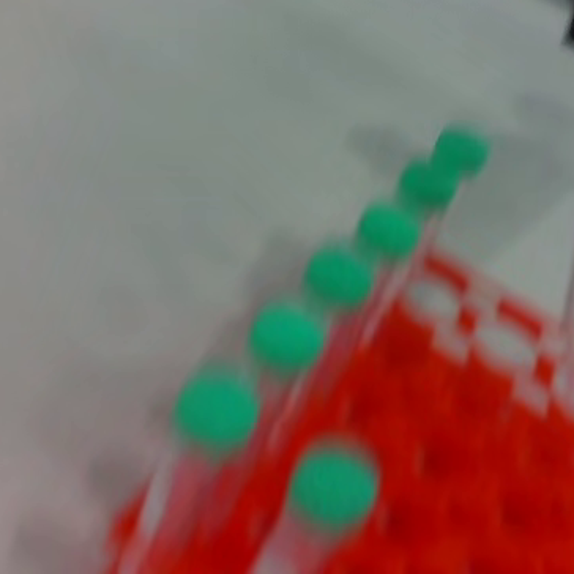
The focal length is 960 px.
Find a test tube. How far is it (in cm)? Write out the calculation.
Location: (335, 480)
Edge pixels: (285, 503), (352, 532)
Apparent size = √((352 − 285)² + (532 − 503)²) = 73 px
Physical size ≈ 1.7 cm
Depth = focal length × physical size / apparent size = 960 × 1.7 / 73 = 22.4 cm
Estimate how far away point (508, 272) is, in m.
0.51
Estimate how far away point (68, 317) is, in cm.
38.9
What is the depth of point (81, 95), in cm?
50.6
